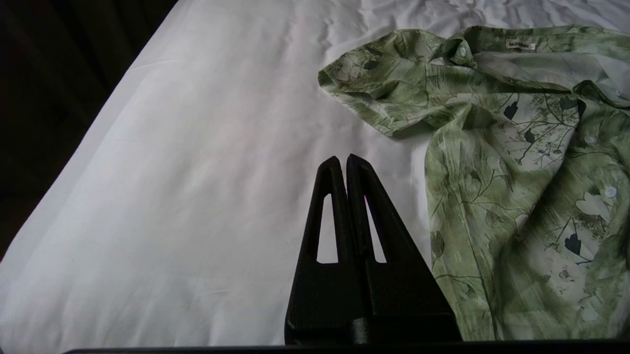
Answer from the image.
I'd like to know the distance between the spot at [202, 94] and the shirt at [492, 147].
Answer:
37.3 centimeters.
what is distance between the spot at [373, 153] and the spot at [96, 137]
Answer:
32.2 centimeters.
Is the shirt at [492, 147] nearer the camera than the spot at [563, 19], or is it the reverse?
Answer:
The shirt at [492, 147].
